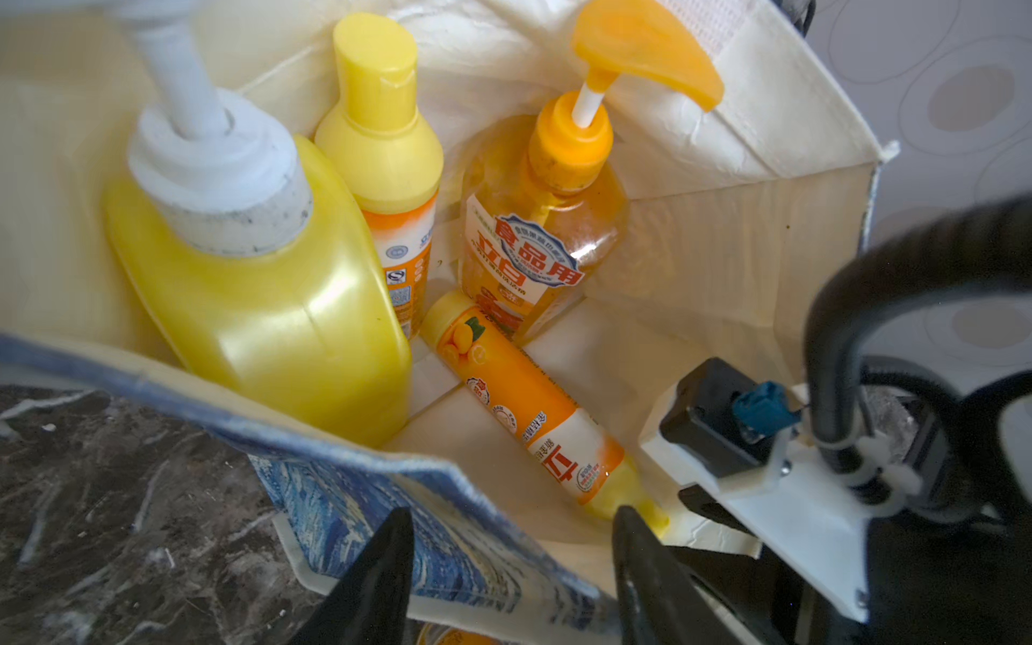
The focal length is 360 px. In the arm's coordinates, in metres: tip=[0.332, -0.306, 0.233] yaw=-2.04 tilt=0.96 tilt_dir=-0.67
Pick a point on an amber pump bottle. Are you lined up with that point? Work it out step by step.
Amber pump bottle: at (536, 234)
Going straight down, the gripper lands at: (512, 526)
Gap right in the picture ~ 0.028 m
Gap up in the picture ~ 0.134 m
Picture right, in the arm's axes = (cos(yaw), sin(yaw)) = (cos(-2.04), sin(-2.04)) = (-0.452, -0.892)
Picture up, in the arm's axes = (-sin(yaw), cos(yaw)) = (0.892, -0.452)
Move = gap right * picture right + gap up * picture up = 0.028 * (-0.452, -0.892) + 0.134 * (0.892, -0.452) = (0.107, -0.086) m
Goal = tip + move = (0.332, -0.306) + (0.107, -0.086) = (0.439, -0.392) m
Length of the move = sqrt(0.107**2 + (-0.086)**2) = 0.137 m
Lined up (within 0.02 m)? 0.137 >= 0.02, so no
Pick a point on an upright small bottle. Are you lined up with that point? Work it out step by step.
Upright small bottle: at (385, 145)
Going straight down, the gripper lands at: (512, 526)
Gap right in the picture ~ -0.049 m
Gap up in the picture ~ 0.120 m
Picture right, in the arm's axes = (cos(yaw), sin(yaw)) = (cos(-2.04), sin(-2.04)) = (-0.452, -0.892)
Picture up, in the arm's axes = (-sin(yaw), cos(yaw)) = (0.892, -0.452)
Move = gap right * picture right + gap up * picture up = -0.049 * (-0.452, -0.892) + 0.120 * (0.892, -0.452) = (0.129, -0.011) m
Goal = tip + move = (0.332, -0.306) + (0.129, -0.011) = (0.461, -0.317) m
Length of the move = sqrt(0.129**2 + (-0.011)**2) = 0.129 m
Lined up (within 0.02 m)? 0.129 >= 0.02, so no
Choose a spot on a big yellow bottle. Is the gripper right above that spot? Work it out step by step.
Big yellow bottle: at (269, 313)
Going straight down, the gripper lands at: (512, 526)
Gap right in the picture ~ -0.075 m
Gap up in the picture ~ 0.056 m
Picture right, in the arm's axes = (cos(yaw), sin(yaw)) = (cos(-2.04), sin(-2.04)) = (-0.452, -0.892)
Picture up, in the arm's axes = (-sin(yaw), cos(yaw)) = (0.892, -0.452)
Move = gap right * picture right + gap up * picture up = -0.075 * (-0.452, -0.892) + 0.056 * (0.892, -0.452) = (0.084, 0.042) m
Goal = tip + move = (0.332, -0.306) + (0.084, 0.042) = (0.416, -0.264) m
Length of the move = sqrt(0.084**2 + 0.042**2) = 0.094 m
Lined up (within 0.02 m)? 0.094 >= 0.02, so no
